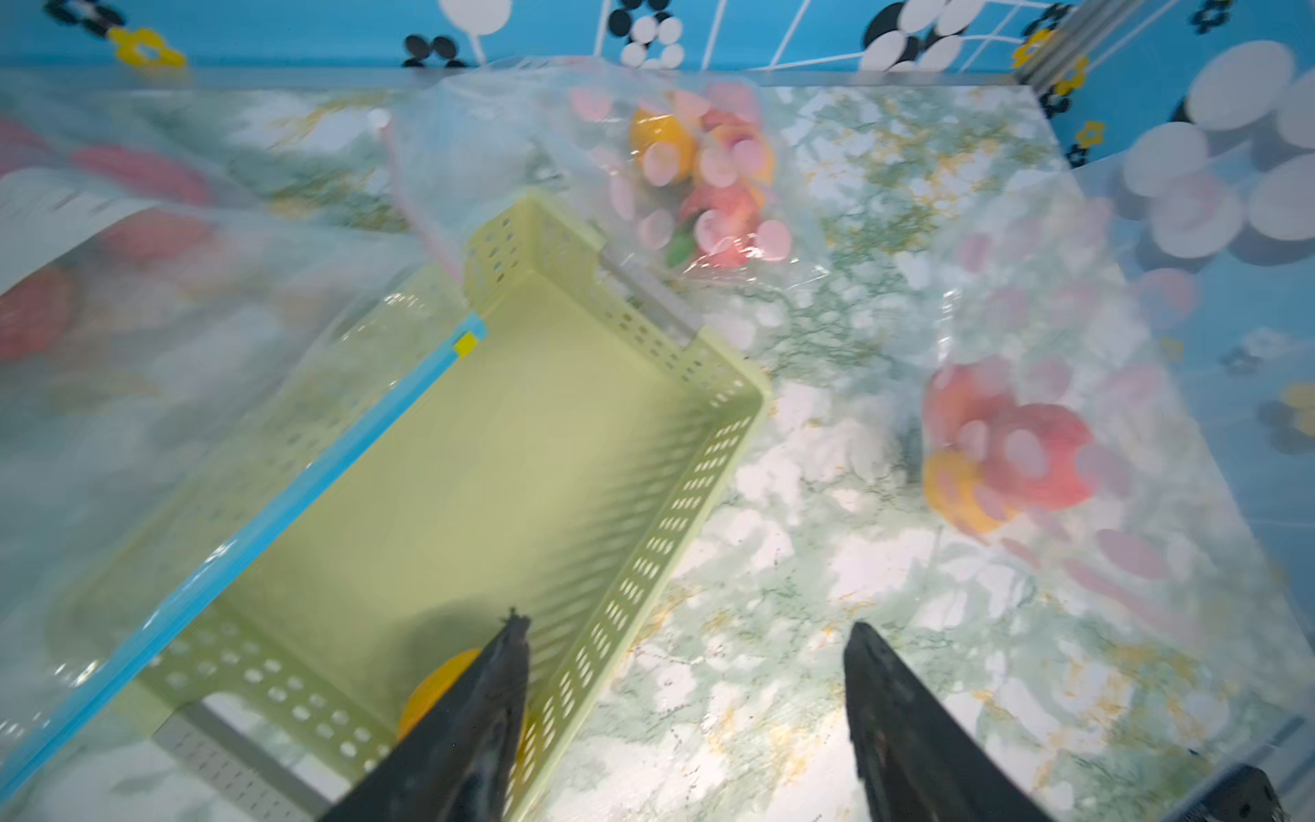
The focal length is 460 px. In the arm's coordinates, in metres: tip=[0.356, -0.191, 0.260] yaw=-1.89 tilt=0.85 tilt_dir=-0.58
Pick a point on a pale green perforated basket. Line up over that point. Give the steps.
Pale green perforated basket: pixel (536, 492)
Going straight down, the gripper lands at: (579, 587)
Error right in the picture ≈ -0.034 m
Error up in the picture ≈ 0.060 m
Picture right, in the arm's axes = (cos(yaw), sin(yaw)) = (cos(-1.89), sin(-1.89)) = (-0.314, -0.949)
Picture up, in the arm's axes = (-sin(yaw), cos(yaw)) = (0.949, -0.314)
Move = error right × picture right + error up × picture up = -0.034 × (-0.314, -0.949) + 0.060 × (0.949, -0.314) = (0.068, 0.013) m
New position = tip + move = (0.356, -0.191) + (0.068, 0.013) = (0.424, -0.178) m
Distance to move = √(0.068² + 0.013²) = 0.069 m
Lined up to begin with (within 0.02 m)? 0.069 ≥ 0.02, so no
